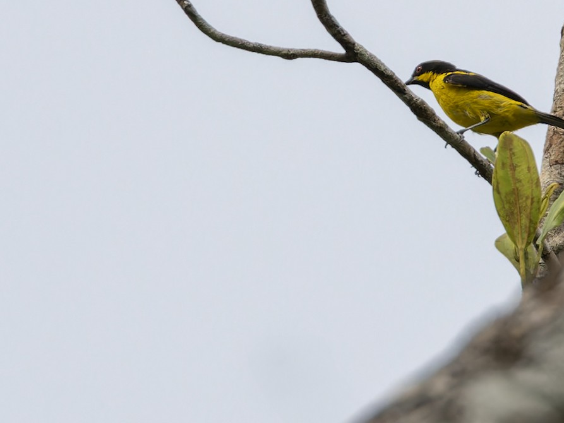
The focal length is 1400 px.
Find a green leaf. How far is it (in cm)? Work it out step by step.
Pixel: (518, 197)
Opposite edges: (510, 132), (525, 283)
Apparent size = √((525 − 510)² + (283 − 132)²) = 152 px
Real size ≈ 8.9 cm
Distance = focal length × real size ÷ apparent size = 1400 × 8.9 ÷ 152 = 82.0 cm
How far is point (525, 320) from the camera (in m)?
0.582
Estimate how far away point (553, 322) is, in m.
0.580
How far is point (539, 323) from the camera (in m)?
0.581
